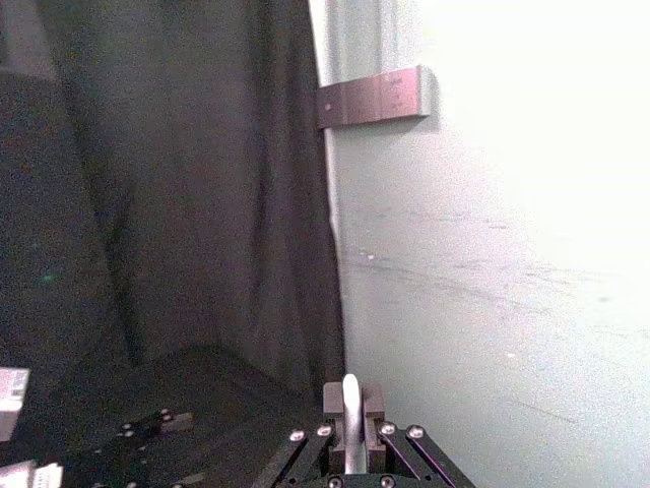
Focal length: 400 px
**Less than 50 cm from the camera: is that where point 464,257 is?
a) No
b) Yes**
a) No

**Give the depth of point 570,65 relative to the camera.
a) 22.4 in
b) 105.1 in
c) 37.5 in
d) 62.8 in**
a) 22.4 in

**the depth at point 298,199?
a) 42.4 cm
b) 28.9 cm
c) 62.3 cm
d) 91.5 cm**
d) 91.5 cm

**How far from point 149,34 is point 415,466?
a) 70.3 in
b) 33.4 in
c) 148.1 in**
b) 33.4 in

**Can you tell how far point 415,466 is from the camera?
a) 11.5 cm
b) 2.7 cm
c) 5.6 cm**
a) 11.5 cm

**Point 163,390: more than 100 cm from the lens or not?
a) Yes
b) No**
b) No

